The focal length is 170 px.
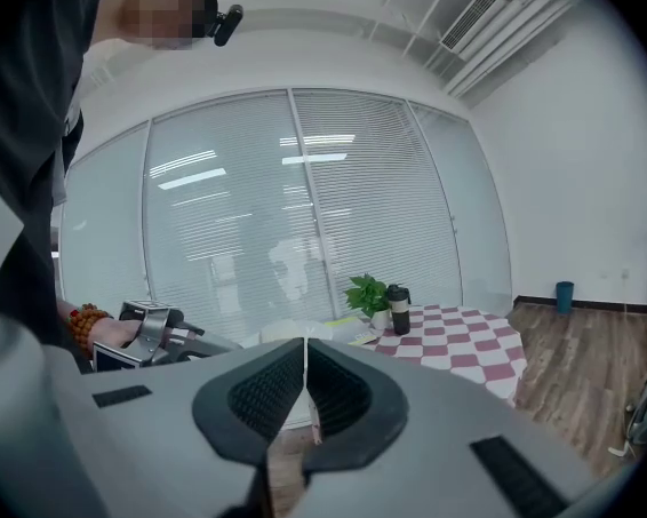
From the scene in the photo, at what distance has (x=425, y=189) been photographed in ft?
3.93

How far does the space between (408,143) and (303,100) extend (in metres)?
0.90

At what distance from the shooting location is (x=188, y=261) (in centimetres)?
81.8

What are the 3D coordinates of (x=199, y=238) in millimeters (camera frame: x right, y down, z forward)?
(-703, -117, 838)

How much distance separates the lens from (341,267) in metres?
1.02

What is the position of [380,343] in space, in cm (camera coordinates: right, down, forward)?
(23.6, 34.6, 65.9)

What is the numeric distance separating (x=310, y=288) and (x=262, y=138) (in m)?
1.00

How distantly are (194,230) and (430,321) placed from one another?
4.319ft

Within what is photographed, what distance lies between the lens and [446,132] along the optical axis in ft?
4.38

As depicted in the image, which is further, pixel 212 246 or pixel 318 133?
pixel 318 133

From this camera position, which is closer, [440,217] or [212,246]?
[212,246]

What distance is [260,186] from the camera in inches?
36.47

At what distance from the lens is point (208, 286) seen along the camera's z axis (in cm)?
84.3

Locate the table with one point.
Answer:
[465, 337]

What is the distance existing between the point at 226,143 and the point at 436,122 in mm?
1917

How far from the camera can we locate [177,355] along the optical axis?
152 millimetres

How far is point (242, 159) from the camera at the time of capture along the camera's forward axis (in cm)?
90.5
